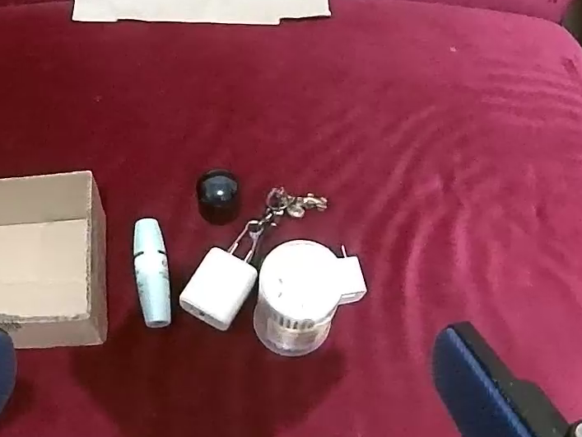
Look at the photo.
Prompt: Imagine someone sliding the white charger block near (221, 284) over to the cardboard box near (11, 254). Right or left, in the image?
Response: left

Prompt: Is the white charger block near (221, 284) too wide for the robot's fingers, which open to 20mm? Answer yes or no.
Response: Yes

